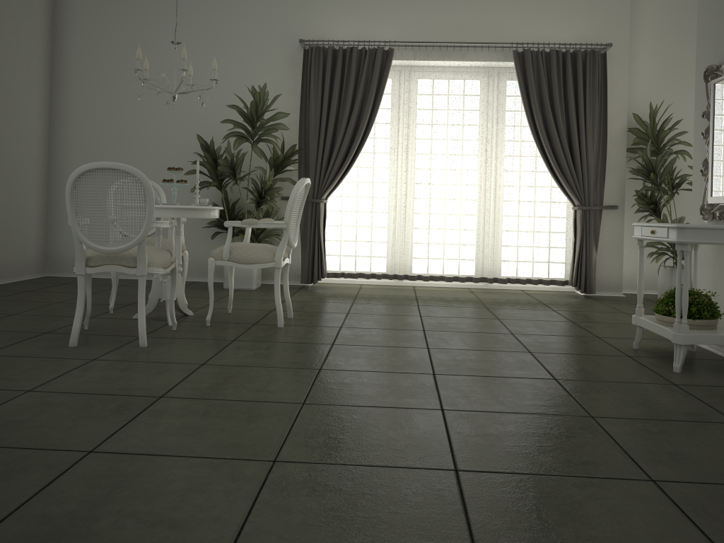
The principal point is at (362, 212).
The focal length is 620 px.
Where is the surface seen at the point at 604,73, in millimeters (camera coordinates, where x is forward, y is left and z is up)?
(6567, -2548, 1466)

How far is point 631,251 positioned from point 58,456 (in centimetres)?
641

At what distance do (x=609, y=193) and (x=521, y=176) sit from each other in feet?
3.20

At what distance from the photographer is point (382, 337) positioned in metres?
4.10

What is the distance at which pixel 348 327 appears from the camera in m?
4.42

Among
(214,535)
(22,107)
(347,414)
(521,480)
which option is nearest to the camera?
(214,535)

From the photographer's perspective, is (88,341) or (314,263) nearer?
(88,341)

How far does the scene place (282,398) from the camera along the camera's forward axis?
271cm

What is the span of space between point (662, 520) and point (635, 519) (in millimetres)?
70

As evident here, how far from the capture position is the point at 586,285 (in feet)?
21.2

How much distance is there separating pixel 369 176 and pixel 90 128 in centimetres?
320

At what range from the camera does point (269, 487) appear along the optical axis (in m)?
1.83

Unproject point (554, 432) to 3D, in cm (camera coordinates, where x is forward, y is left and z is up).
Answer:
(238, -73, -84)

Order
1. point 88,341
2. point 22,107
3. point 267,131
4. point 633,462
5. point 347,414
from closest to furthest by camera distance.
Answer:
point 633,462
point 347,414
point 88,341
point 267,131
point 22,107

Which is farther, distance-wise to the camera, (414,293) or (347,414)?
(414,293)

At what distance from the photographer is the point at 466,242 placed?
6.71 metres

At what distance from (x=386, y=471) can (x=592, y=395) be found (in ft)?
4.44

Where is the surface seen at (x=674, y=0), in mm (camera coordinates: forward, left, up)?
(6979, -3490, 2372)

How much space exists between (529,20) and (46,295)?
557 cm

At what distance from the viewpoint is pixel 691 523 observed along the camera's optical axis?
169 centimetres

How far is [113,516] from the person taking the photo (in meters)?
1.64

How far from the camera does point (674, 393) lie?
9.72 ft
